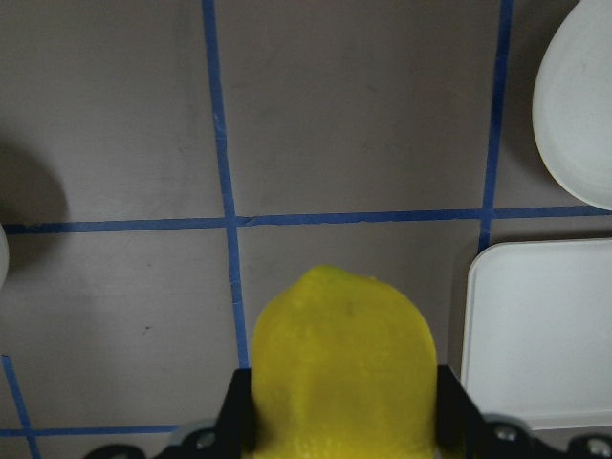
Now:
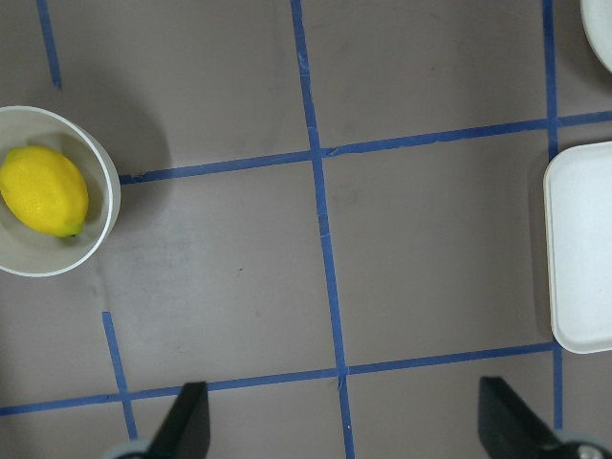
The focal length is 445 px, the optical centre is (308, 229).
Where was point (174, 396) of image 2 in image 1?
[80, 436]
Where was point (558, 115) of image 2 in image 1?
[494, 206]
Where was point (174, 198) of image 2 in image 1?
[74, 253]
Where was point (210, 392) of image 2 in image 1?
[116, 435]
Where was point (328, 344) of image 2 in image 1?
hidden
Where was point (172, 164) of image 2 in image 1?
[71, 219]
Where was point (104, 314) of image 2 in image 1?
[4, 357]
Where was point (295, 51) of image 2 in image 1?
[210, 111]
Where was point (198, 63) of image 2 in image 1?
[99, 113]
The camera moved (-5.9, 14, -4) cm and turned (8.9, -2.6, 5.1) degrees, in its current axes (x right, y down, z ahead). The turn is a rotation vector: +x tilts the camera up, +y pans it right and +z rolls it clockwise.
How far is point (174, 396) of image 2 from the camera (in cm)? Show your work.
Same point in image 1: (80, 436)
Lens distortion: small
Without the rotation = (80, 436) rotated by (-8.9, 2.6, -5.1) degrees = (109, 542)
Shift in y = 542 - 396 = 146 px
Pixels from centre = 542 - 229 = 313 px
Depth = (focal length * move down - pixels from centre * move ahead) / shift = (445 * 14 - 313 * (-4)) / 146 = (6230 - (-1252)) / 146 = 7482 / 146 = 51.2 cm
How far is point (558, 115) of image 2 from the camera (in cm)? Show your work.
Same point in image 1: (494, 206)
Lens distortion: small
Without the rotation = (494, 206) rotated by (-8.9, 2.6, -5.1) degrees = (519, 258)
Shift in y = 258 - 115 = 143 px
Pixels from centre = 258 - 229 = 29 px
Depth = (focal length * move down - pixels from centre * move ahead) / shift = (445 * 14 - 29 * (-4)) / 143 = (6230 - (-116)) / 143 = 6346 / 143 = 44.4 cm
